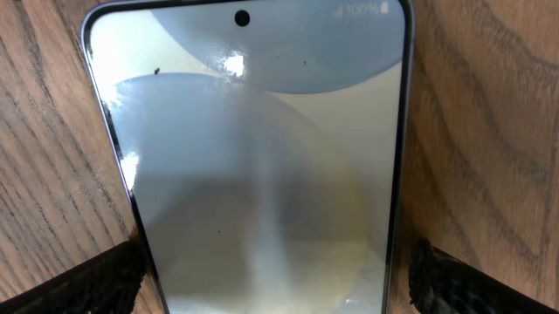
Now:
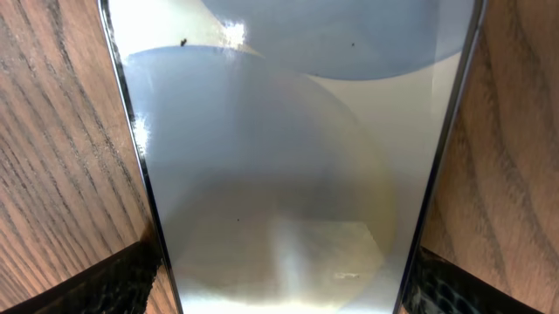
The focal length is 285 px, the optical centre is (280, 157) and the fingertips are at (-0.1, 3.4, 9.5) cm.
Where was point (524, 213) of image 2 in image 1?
[487, 208]
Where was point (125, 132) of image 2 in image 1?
[102, 155]
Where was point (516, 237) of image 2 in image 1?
[485, 233]
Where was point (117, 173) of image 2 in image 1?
[98, 195]
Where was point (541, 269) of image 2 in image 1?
[516, 264]
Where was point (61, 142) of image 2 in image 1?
[45, 170]
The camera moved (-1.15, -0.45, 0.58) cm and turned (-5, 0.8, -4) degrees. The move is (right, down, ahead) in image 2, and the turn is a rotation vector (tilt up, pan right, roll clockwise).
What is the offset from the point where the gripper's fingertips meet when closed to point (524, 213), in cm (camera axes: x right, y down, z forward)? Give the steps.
Match in image 1: (487, 208)
Lens distortion: small
Corrected for the turn = (487, 208) rotated by (5, -0.8, 4) degrees = (475, 196)
Parallax in x = 475 - 524 = -49 px
Pixels from centre = 475 - 280 = 195 px
Depth = (focal length · move right - pixels from centre · move ahead) / parallax = (285 · (-1.15) - 195 · 0.58) / (-49) = (-327.75 - 113.1) / (-49) = -440.85 / (-49) = 9.0 cm
Right of the camera = (x - centre x) · depth / focal length = (524 - 280) · 9.0 / 285 = 7.7 cm
Down from the camera = (y - centre y) · depth / focal length = (213 - 157) · 9.0 / 285 = 1.8 cm
Offset = (right, down, depth) - fingertips = (7.7, 1.8, 9.0) - (-0.1, 3.4, 9.5) = (7.8, -1.6, -0.5) cm
Would closing now pinch that exact spot? no
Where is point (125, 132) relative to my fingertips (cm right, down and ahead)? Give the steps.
Match in image 1: (102, 155)
Lens distortion: small
Corrected for the turn = (102, 155) rotated by (5, -0.8, 4) degrees = (97, 117)
Parallax in x = 97 - 125 = -28 px
Pixels from centre = 97 - 280 = -183 px
Depth = (focal length · move right - pixels from centre · move ahead) / parallax = (285 · (-1.15) - (-183) · 0.58) / (-28) = (-327.75 - (-106.14)) / (-28) = -221.61 / (-28) = 7.9 cm
Right of the camera = (x - centre x) · depth / focal length = (125 - 280) · 7.9 / 285 = -4.3 cm
Down from the camera = (y - centre y) · depth / focal length = (132 - 157) · 7.9 / 285 = -0.7 cm
Offset = (right, down, depth) - fingertips = (-4.3, -0.7, 7.9) - (-0.1, 3.4, 9.5) = (-4.2, -4.1, -1.6) cm
Would closing now pinch that exact spot? no
